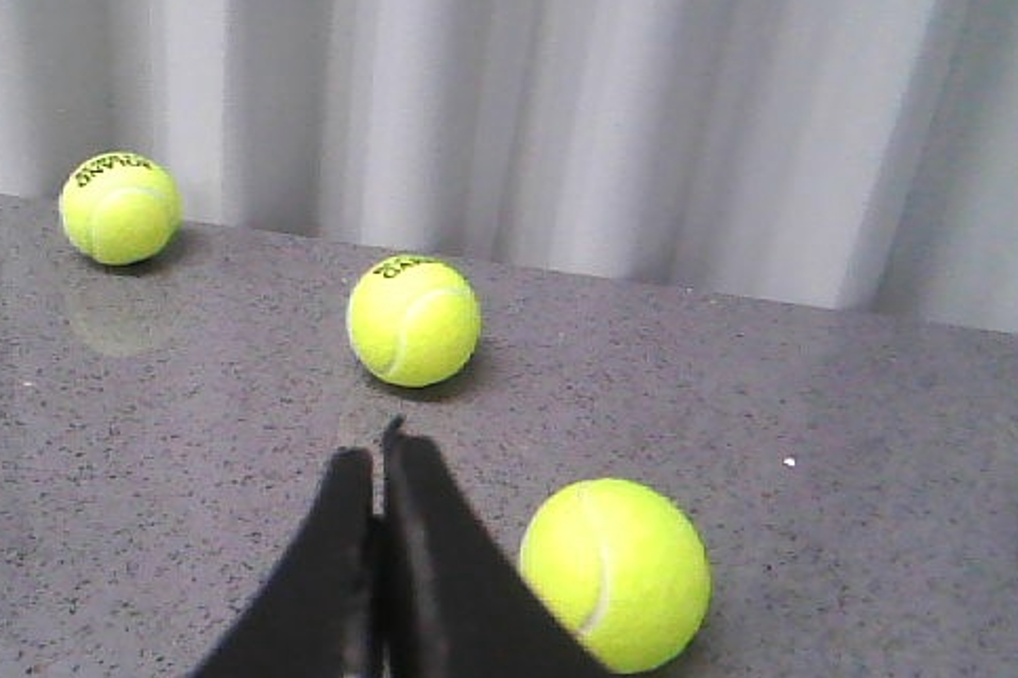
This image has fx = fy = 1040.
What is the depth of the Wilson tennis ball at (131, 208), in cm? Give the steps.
Real span ≈ 6.8 cm
Opposite edges: (60, 208), (180, 208)
Span in pixels = 180 − 60 = 120 px
Depth = focal length × real span / span in pixels = 1040 × 6.8 / 120 = 58.9 cm
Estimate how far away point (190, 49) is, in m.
0.647
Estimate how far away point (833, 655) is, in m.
0.396
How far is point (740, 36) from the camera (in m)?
0.633
